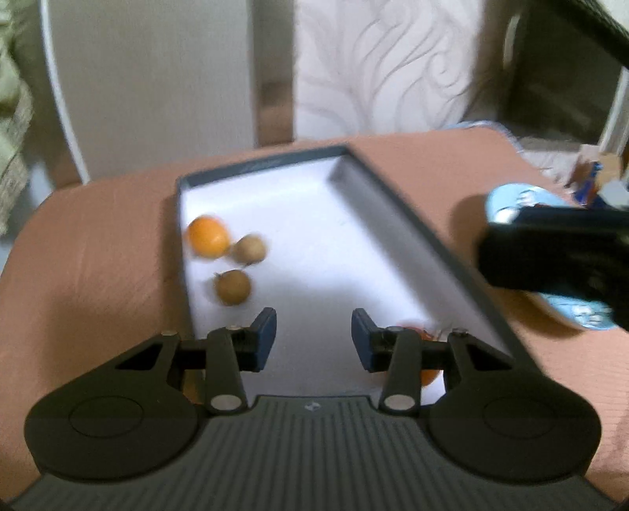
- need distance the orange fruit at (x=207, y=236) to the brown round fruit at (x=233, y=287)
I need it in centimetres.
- approx. 4.9 cm
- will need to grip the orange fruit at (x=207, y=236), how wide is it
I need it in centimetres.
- approx. 3.0 cm
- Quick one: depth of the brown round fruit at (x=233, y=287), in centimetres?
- approx. 18.6 cm
